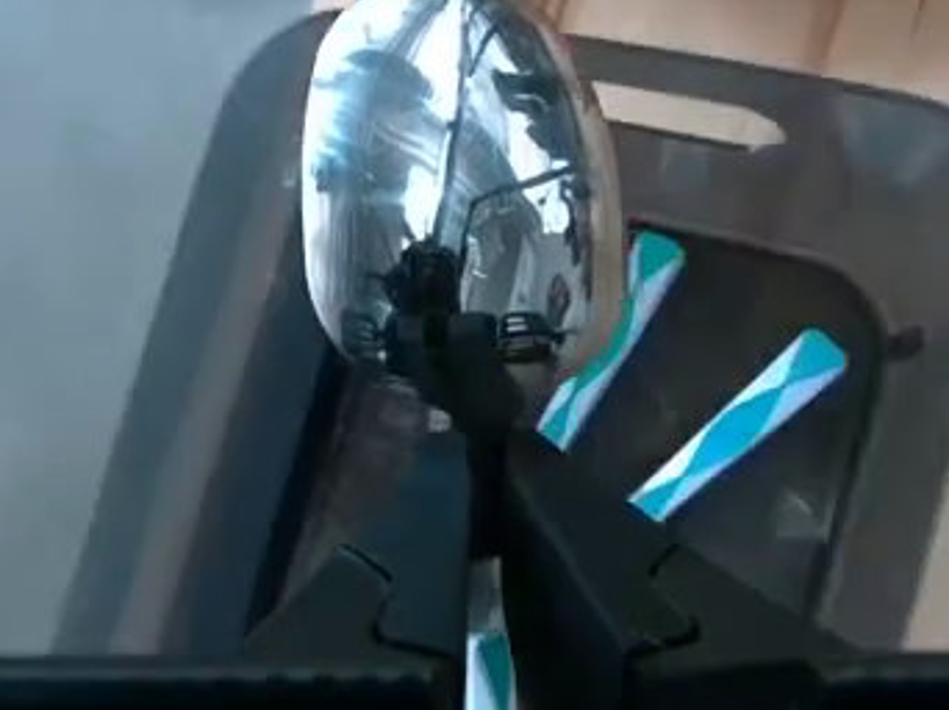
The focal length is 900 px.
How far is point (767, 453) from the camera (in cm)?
20.1
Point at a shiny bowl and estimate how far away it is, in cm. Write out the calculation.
Location: (456, 167)
Edges: (301, 170), (611, 170)
Span in the image = 611 − 301 = 310 px
True span ≈ 3.5 cm
Depth = focal length × true span / span in the image = 900 × 3.5 / 310 = 10.2 cm
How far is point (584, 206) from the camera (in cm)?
9.8
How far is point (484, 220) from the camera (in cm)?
9.7
